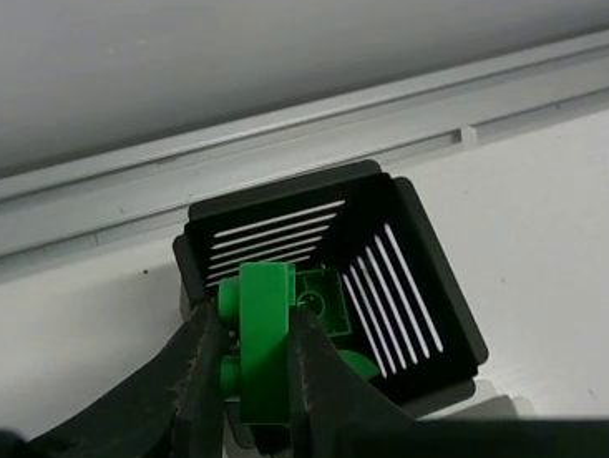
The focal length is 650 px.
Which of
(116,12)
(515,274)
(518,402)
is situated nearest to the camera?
(518,402)

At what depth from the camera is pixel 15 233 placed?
1.025 ft

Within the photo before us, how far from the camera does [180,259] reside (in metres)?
0.20

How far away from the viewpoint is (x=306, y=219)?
241mm

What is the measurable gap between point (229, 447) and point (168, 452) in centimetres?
22.6

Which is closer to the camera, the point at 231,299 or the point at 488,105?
the point at 231,299

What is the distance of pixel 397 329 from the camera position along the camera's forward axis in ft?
0.83

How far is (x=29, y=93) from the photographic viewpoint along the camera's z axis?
28.8cm

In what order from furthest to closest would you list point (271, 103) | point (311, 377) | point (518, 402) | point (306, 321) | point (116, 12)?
point (271, 103) → point (116, 12) → point (518, 402) → point (306, 321) → point (311, 377)

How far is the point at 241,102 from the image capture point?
14.33 inches

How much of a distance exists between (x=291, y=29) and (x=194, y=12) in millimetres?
56

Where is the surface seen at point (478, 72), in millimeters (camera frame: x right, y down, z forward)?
(107, -96, 404)

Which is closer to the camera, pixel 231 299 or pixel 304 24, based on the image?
pixel 231 299

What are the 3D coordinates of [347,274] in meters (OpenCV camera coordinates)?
(0.019, 0.020, 0.290)

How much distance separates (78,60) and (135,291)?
10.6 centimetres

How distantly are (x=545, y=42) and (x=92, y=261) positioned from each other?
32.1 cm

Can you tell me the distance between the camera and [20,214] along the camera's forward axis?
318 millimetres

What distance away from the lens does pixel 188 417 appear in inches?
3.31

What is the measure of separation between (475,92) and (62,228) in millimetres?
252

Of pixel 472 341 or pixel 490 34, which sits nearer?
pixel 472 341

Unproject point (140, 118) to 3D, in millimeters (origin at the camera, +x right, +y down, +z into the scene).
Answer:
(-86, -58, 340)

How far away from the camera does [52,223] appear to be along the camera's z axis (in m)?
0.32

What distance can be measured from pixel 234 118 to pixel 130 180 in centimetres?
7.3
